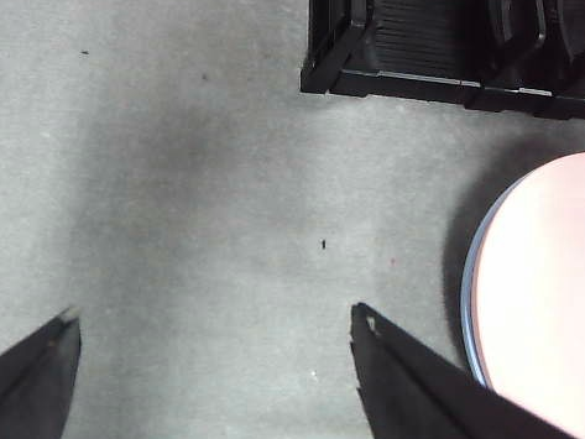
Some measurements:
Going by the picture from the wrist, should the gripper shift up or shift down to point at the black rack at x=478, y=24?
up
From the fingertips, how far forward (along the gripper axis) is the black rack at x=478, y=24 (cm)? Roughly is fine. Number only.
28
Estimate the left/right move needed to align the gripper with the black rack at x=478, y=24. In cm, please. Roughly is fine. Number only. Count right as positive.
17
